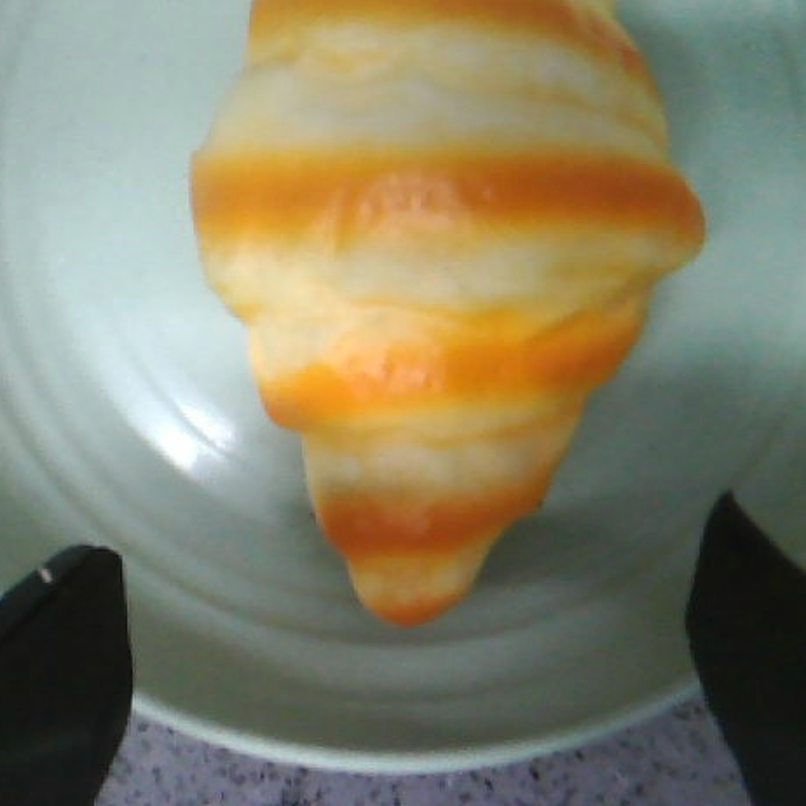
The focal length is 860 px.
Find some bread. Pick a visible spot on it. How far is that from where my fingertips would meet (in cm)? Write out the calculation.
Where the fingertips would meet: at (409, 602), depth ≈ 11.7 cm
Bread: at (445, 211), depth ≈ 11.9 cm
Forward = object depth - fingertip depth = 11.9 - 11.7 = 0.2 cm
Right of the fingertips ≈ 0.5 cm
Down from the fingertips ≈ -5.3 cm
Total distance = √(forward² + right² + down²) = √(0.2² + 0.5² + (-5.3)²) = 5.3 cm
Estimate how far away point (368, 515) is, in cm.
13.8
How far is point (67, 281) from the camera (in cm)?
16.9
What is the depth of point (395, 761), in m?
0.144
